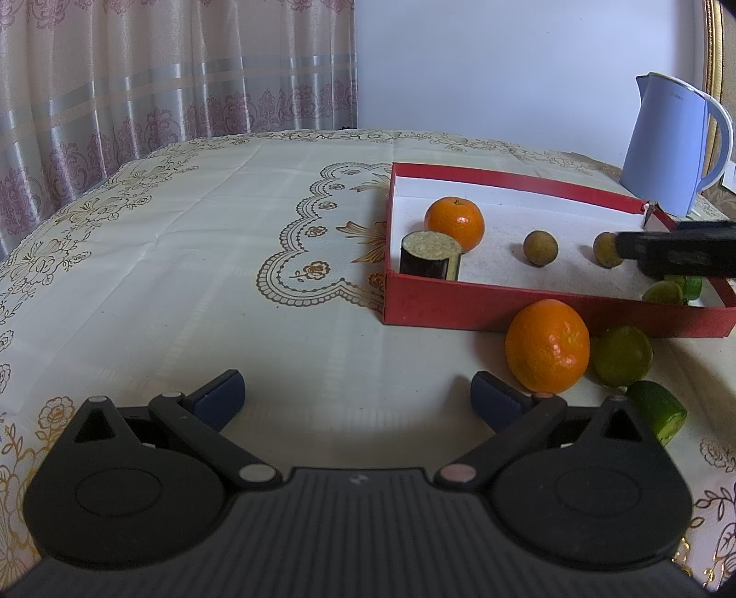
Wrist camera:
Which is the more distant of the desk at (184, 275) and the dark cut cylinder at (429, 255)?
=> the desk
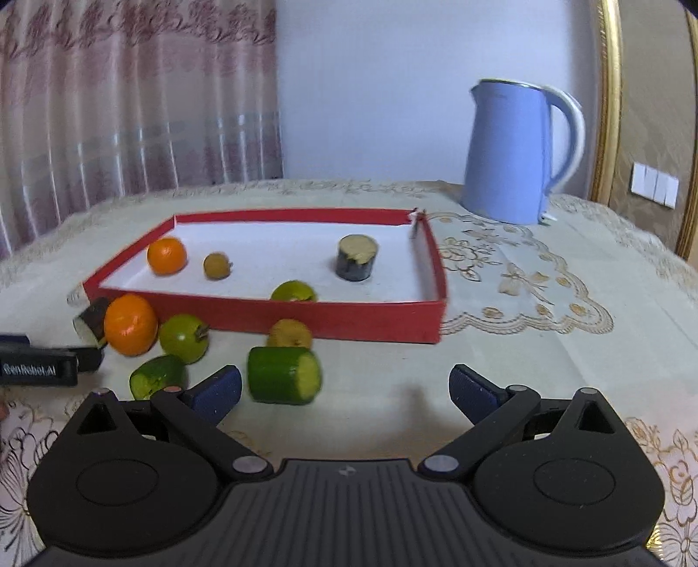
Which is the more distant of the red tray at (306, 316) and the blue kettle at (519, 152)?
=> the blue kettle
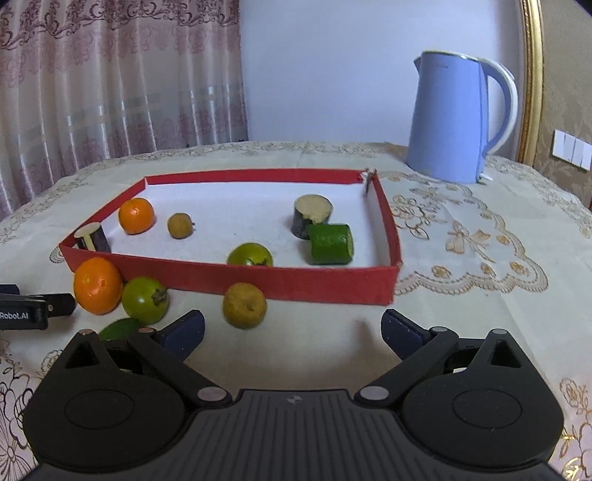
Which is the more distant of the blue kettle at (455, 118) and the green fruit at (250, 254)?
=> the blue kettle
